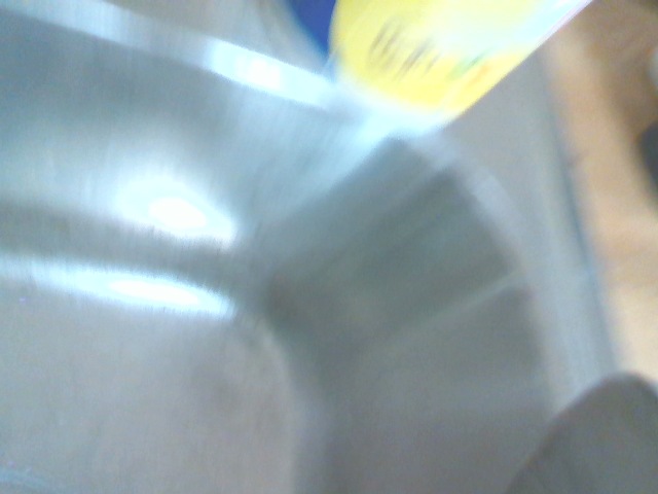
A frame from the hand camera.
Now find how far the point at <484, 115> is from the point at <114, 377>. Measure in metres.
0.364 metres
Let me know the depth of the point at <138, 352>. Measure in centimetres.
33.2 centimetres
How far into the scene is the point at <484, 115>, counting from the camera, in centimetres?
53.0 centimetres
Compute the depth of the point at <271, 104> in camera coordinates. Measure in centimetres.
28.1 centimetres
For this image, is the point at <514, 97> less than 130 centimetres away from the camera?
yes
